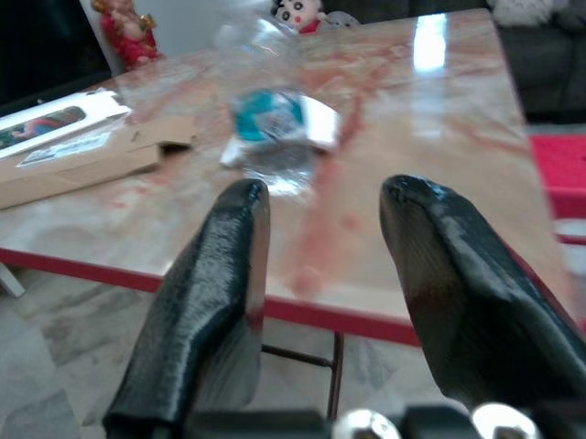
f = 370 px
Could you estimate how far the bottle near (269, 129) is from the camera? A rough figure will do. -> 10 inches
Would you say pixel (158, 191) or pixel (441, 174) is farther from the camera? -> pixel (158, 191)
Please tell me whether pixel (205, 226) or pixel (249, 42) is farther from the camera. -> pixel (249, 42)
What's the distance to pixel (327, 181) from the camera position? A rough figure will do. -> 11 inches
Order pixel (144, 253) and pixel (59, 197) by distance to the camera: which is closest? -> pixel (144, 253)
